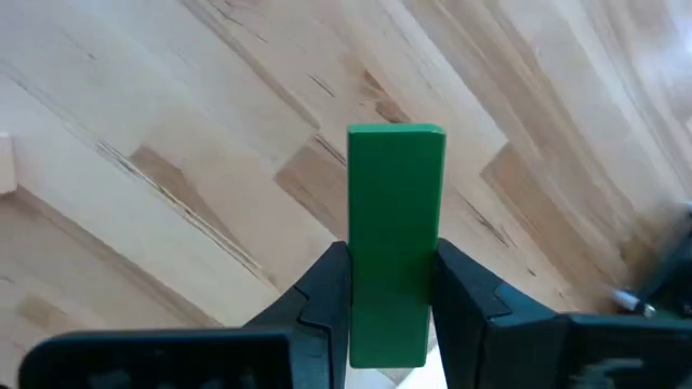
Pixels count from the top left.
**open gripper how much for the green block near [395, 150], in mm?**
23 mm

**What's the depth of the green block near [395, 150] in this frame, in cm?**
8.6 cm

